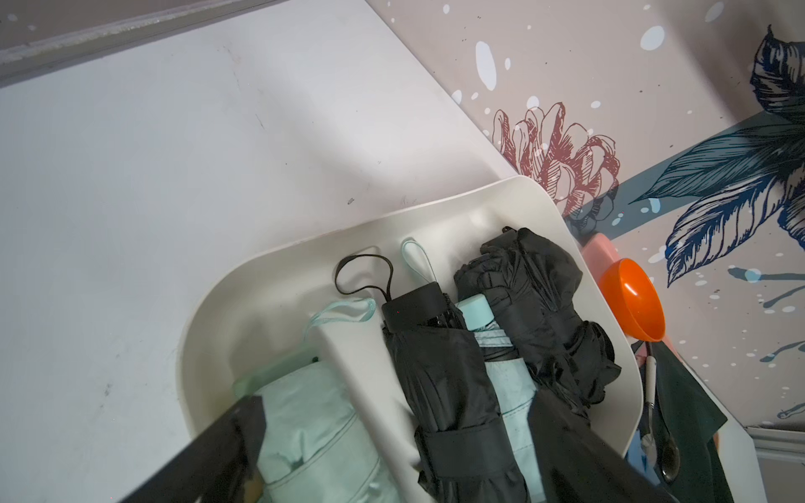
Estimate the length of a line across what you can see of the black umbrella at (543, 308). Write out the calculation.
Actual size ≈ 18.7 cm
Opposite edges: (484, 244), (611, 381)
Apparent size = √((611 − 484)² + (381 − 244)²) = 187 px
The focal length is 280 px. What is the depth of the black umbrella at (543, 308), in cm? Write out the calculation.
Depth = focal length × actual size ÷ apparent size = 280 × 18.7 ÷ 187 = 28.0 cm
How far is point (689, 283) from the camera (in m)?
0.514
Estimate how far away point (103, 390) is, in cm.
15.7
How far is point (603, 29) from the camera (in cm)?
36.1
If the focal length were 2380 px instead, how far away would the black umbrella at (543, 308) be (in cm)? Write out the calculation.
Depth = focal length × actual size ÷ apparent size = 2380 × 18.7 ÷ 187 = 238.0 cm
